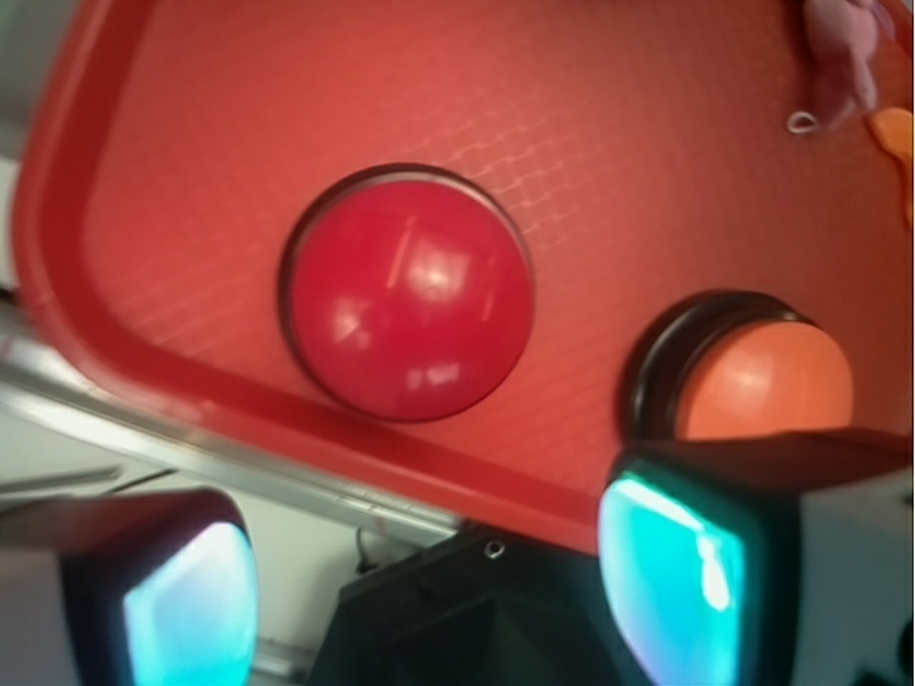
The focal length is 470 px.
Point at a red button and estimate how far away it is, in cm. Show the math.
Location: (408, 292)
Edges: (406, 166), (406, 422)
Span in pixels = 422 - 166 = 256 px
Real span ≈ 7.5 cm
Depth = focal length · real span / span in pixels = 470 · 7.5 / 256 = 13.8 cm
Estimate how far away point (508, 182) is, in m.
0.164
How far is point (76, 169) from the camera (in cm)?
13.7
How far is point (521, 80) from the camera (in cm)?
15.8
